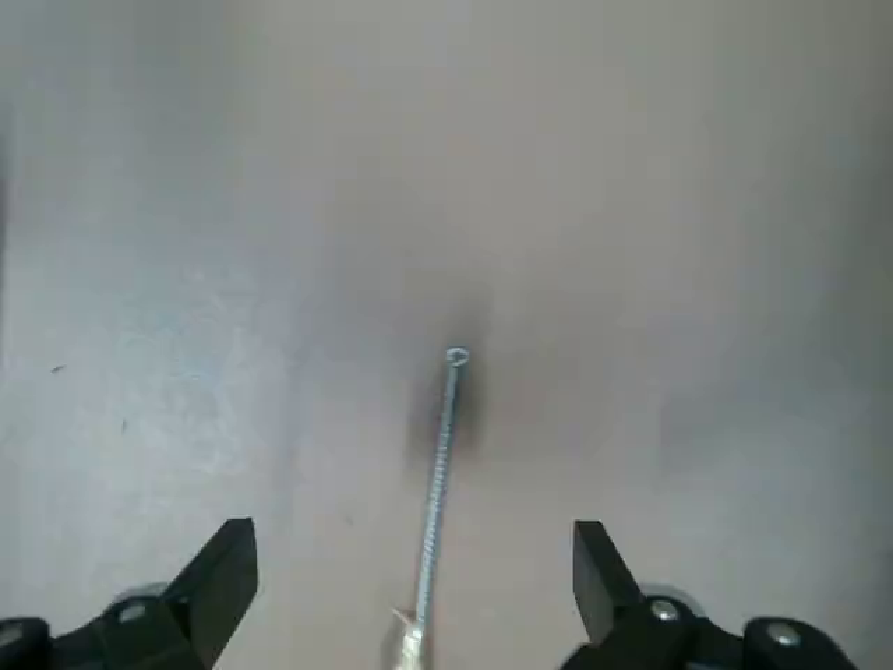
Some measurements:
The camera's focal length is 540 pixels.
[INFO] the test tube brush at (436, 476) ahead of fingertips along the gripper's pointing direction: 3.8 centimeters
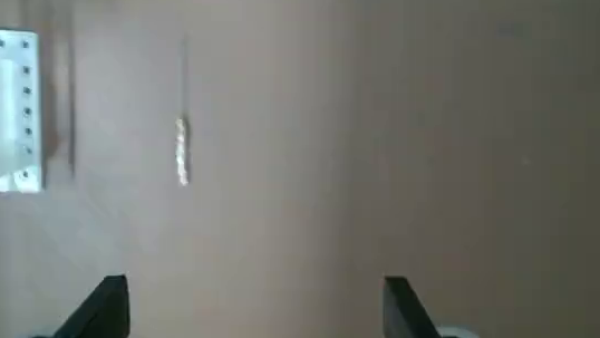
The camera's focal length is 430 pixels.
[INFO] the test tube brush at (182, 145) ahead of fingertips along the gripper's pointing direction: 42.3 centimeters
